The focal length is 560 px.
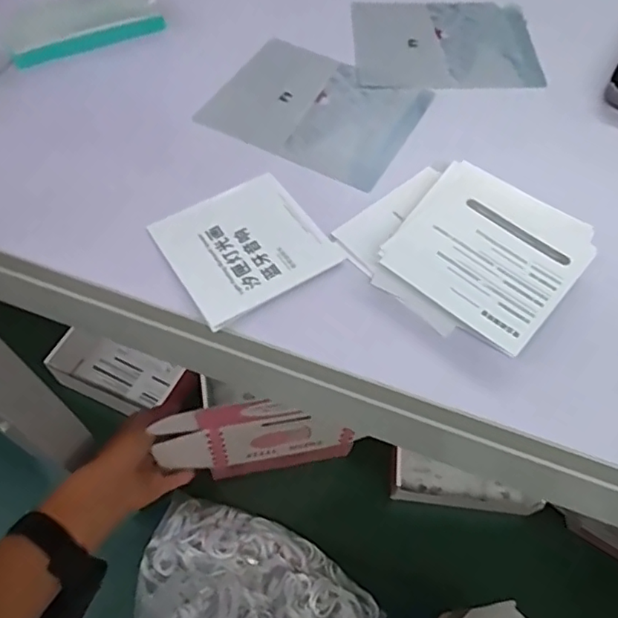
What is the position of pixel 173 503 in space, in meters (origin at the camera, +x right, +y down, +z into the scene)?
(-0.147, 0.211, 0.609)

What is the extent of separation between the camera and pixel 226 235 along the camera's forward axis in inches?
10.32

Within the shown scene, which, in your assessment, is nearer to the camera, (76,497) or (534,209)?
(534,209)

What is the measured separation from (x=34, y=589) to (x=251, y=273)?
0.295 metres

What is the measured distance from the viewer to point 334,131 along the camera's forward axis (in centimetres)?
30.2

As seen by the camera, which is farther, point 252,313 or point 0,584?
point 0,584

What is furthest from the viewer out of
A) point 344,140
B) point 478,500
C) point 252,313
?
point 478,500

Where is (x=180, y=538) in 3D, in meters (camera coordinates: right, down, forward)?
(-0.126, 0.223, 0.547)

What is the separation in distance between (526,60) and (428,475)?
0.465 m

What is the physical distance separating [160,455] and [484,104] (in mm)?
469

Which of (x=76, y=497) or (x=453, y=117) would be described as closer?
(x=453, y=117)

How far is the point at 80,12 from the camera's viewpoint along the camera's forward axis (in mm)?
336

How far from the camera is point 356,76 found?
324 mm

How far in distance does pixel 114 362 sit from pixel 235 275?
1.753 ft

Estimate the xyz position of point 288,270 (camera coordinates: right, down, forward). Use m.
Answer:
(-0.009, -0.017, 0.251)

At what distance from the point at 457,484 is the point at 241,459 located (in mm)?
251

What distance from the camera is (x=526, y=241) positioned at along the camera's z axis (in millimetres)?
250

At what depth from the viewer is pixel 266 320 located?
244 mm

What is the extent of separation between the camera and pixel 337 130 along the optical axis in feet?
0.991

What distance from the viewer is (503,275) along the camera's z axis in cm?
24.1

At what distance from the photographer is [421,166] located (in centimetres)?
28.6

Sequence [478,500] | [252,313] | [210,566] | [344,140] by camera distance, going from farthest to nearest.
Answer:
[478,500]
[210,566]
[344,140]
[252,313]

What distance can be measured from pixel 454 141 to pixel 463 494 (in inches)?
18.46
